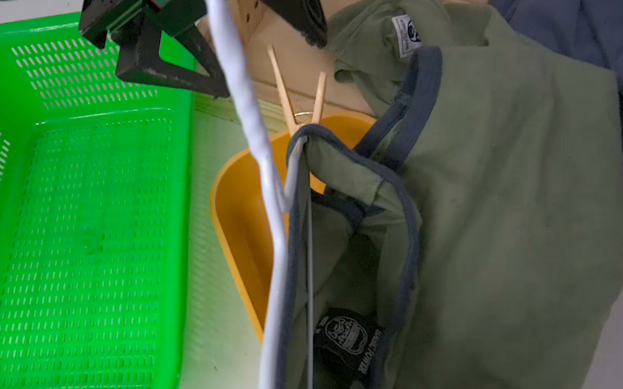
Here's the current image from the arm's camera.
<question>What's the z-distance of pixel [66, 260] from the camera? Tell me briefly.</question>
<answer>Maybe 37.1 centimetres.</answer>
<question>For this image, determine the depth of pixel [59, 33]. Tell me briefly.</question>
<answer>About 39.1 centimetres from the camera.</answer>
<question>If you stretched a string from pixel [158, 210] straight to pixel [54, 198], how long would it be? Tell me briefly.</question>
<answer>Straight line: 11.9 centimetres.</answer>
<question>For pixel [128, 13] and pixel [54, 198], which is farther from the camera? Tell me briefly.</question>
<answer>Looks like pixel [54, 198].</answer>
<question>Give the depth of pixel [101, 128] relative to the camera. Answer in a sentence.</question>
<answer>That's 44.6 centimetres.</answer>
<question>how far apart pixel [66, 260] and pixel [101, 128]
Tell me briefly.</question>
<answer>Approximately 15.0 centimetres.</answer>
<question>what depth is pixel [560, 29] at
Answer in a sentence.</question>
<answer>I'd estimate 42.1 centimetres.</answer>
